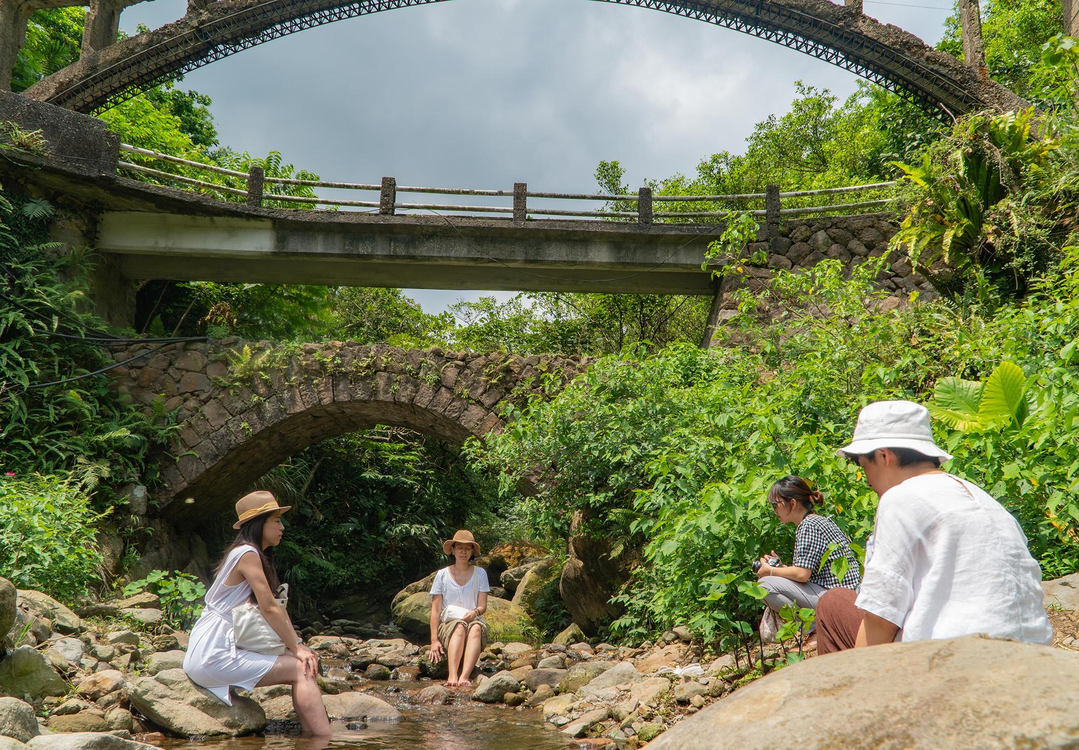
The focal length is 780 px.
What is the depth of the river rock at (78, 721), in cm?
401.6
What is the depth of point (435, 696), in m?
5.828
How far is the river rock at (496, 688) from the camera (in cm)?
573.0
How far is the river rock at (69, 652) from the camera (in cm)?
505.1
